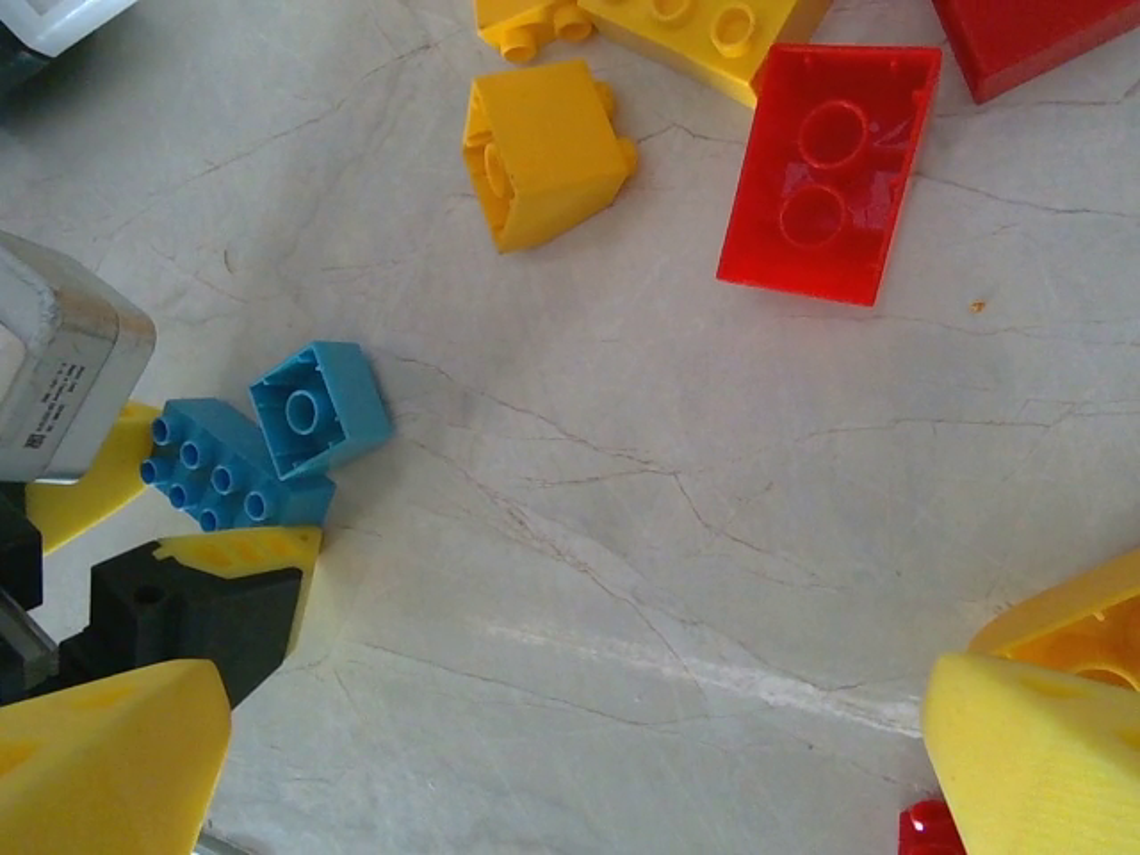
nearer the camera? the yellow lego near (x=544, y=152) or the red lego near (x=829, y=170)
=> The nearer one is the red lego.
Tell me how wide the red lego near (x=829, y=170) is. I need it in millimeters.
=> About 32 millimeters.
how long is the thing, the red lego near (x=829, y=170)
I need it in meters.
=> 0.047 meters end to end.
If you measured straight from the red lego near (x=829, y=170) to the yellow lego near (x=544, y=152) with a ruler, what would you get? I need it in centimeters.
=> It's about 6.3 centimeters.
